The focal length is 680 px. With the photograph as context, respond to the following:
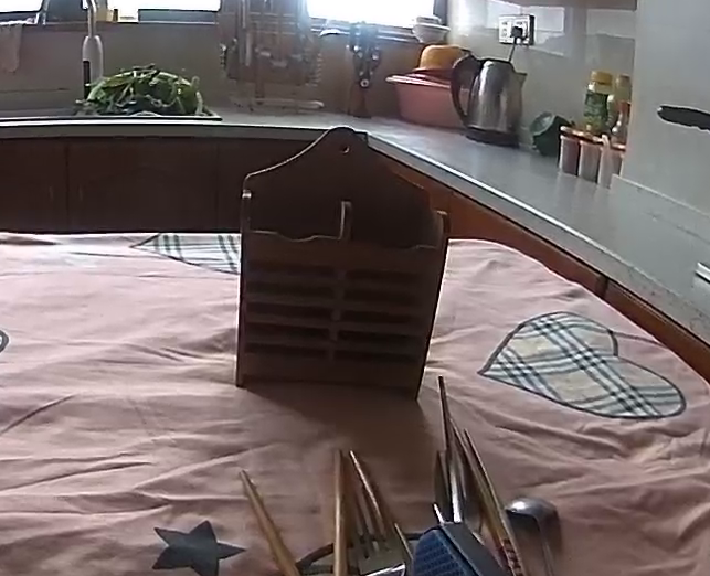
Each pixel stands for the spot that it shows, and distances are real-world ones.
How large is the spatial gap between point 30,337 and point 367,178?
0.30 metres

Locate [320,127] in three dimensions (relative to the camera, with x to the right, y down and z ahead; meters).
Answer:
(-0.071, -0.391, 1.651)

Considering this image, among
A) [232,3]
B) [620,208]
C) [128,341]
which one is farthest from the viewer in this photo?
[232,3]

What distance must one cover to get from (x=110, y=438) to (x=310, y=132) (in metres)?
1.29

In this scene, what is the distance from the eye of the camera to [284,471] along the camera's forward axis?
39.4cm

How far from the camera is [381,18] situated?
7.497 feet

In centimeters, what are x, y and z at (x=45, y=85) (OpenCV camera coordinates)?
(-88.1, -62.2, 181.5)

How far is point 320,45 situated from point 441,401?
1.62 metres

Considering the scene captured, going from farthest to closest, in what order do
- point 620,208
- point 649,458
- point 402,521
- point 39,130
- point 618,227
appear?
point 39,130, point 620,208, point 618,227, point 649,458, point 402,521

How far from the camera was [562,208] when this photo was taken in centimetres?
104.2

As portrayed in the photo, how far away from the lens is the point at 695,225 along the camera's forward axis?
1.04 m

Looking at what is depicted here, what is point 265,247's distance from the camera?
1.509ft

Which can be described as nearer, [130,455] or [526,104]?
[130,455]

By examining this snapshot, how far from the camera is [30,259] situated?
674 millimetres

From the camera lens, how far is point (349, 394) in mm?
500

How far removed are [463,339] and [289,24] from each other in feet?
4.90

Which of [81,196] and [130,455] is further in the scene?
[81,196]

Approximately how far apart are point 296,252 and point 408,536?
0.20m

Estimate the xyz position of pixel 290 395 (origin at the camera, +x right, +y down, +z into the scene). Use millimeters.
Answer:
(-45, 77, 485)

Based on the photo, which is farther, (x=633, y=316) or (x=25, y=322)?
(x=633, y=316)

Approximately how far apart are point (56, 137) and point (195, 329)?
1.06 m

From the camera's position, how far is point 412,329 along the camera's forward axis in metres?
0.50

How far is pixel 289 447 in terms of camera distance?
0.42 meters
